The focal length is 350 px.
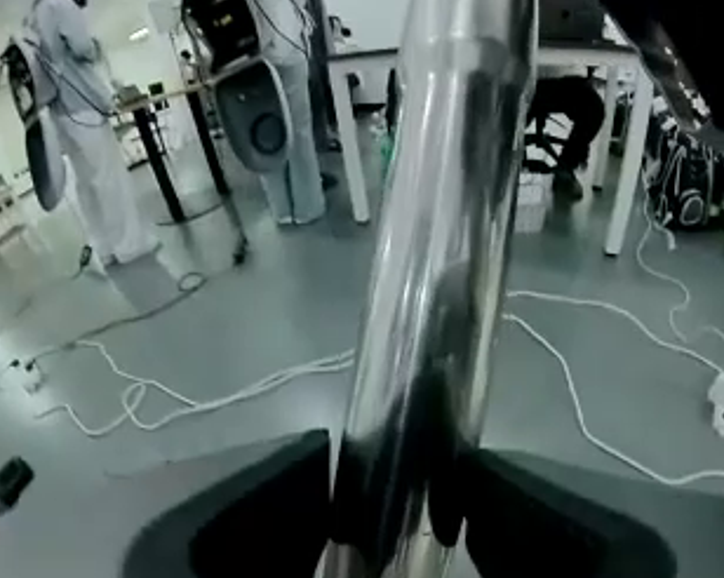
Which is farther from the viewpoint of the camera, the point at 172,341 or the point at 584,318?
the point at 172,341

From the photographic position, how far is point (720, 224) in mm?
1137

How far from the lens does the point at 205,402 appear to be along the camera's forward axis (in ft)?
3.201

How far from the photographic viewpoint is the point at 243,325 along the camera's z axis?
1.225 meters

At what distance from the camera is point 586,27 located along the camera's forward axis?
965 millimetres

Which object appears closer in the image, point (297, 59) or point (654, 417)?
point (654, 417)

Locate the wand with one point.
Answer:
(431,189)

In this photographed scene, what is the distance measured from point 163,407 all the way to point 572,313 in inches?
50.55

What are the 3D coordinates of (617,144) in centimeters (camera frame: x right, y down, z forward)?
(174.1, -98.1, 194.9)

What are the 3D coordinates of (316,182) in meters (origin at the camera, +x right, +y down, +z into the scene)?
(-0.234, -0.533, 1.713)

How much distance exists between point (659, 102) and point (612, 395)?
2.120 metres

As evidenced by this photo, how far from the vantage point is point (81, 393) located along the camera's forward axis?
1.067 m

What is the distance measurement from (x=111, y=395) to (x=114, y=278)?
910 millimetres

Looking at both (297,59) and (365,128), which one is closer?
(297,59)

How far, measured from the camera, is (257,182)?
250.5 centimetres

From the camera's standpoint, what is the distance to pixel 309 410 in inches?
35.68

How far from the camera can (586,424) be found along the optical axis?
0.716m

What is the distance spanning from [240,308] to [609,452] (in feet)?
4.047
